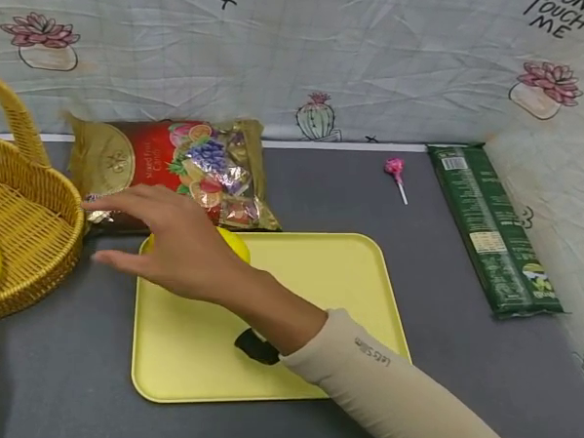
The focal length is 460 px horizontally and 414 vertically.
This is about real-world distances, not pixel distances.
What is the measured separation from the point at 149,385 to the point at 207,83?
42.7 centimetres

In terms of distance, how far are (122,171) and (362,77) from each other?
34.8 cm

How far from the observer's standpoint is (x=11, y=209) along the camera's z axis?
53.5cm

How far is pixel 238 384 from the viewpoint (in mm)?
482

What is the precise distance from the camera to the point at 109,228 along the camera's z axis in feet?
1.767

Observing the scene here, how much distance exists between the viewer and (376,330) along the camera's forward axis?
546 mm

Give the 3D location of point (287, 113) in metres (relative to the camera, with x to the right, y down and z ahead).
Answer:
(-0.008, -0.172, 0.692)

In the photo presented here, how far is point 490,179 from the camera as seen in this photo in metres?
0.718

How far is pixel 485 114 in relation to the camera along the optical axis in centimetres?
71.6

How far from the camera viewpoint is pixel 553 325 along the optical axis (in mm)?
609

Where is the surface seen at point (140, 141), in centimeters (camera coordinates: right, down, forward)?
(-20.0, -11.3, 58.9)

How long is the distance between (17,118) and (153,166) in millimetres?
171

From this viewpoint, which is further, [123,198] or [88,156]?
[88,156]

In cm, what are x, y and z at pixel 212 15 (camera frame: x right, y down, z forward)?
(-9.3, -26.0, 52.6)

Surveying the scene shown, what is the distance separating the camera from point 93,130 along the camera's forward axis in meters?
0.594

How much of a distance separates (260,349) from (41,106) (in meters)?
0.464

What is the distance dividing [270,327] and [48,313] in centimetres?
26.9

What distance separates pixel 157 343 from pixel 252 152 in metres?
0.311

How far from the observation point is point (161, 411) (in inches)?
17.73
